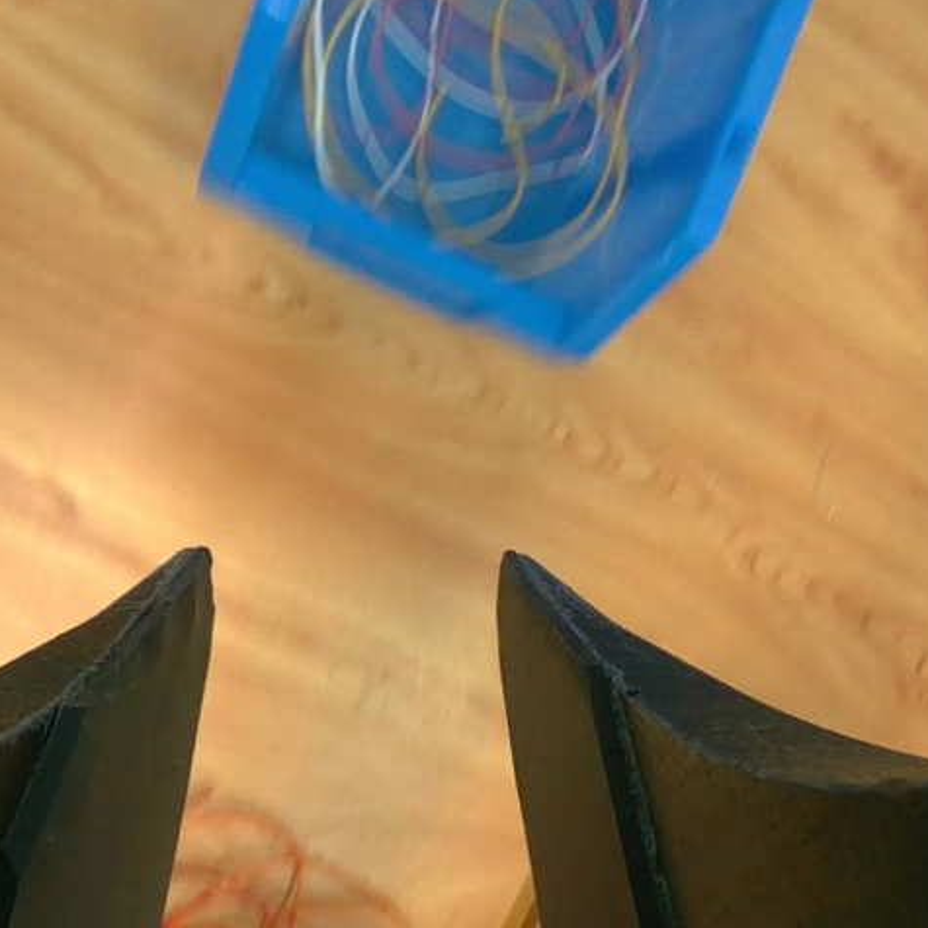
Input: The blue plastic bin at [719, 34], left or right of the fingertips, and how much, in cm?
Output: Around 12.2 centimeters to the right.
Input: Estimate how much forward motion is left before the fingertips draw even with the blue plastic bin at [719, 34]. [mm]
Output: Looks like 215 millimeters.
